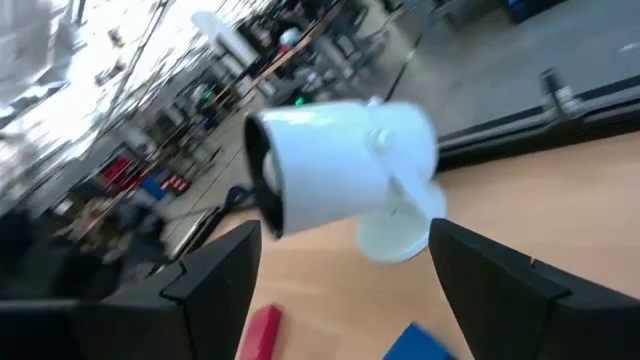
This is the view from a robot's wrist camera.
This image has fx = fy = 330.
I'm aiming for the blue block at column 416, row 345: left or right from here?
right
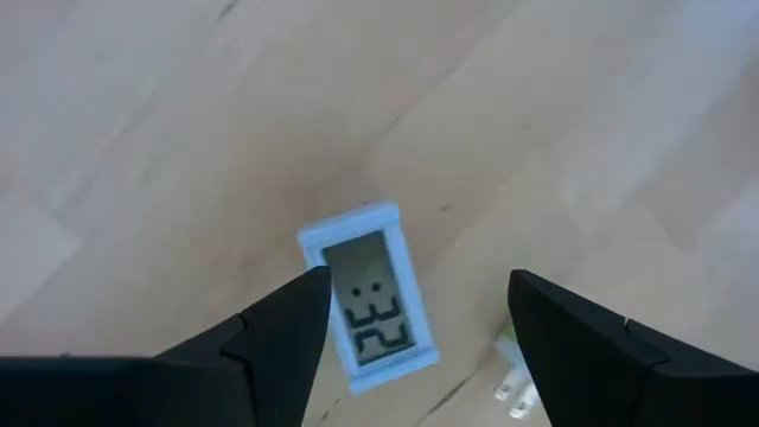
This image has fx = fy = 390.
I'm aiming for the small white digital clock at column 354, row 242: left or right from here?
left
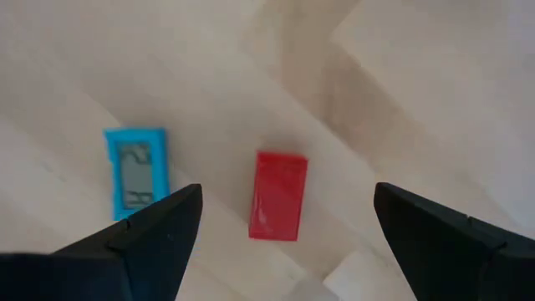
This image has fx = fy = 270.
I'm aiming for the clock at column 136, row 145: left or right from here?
left
